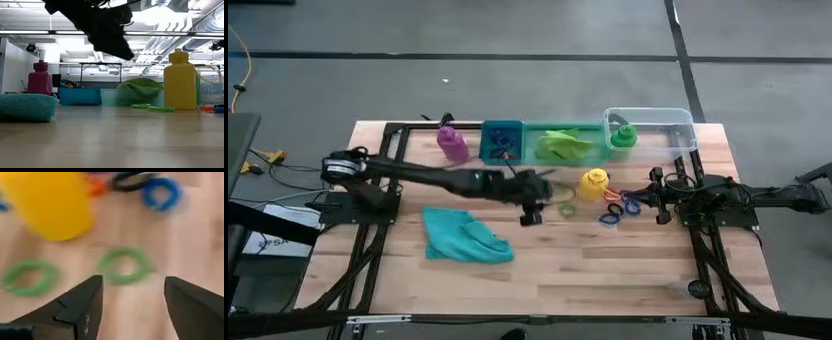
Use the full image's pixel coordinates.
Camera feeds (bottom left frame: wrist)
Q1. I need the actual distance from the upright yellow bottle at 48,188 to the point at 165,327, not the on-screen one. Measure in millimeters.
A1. 184 millimeters.

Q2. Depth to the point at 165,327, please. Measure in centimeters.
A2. 22.7 centimeters.

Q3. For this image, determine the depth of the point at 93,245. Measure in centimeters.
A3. 28.4 centimeters.

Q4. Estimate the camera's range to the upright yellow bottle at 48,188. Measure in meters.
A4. 0.192 meters.

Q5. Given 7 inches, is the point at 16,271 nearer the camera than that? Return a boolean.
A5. False

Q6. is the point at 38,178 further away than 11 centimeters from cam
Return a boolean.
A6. True

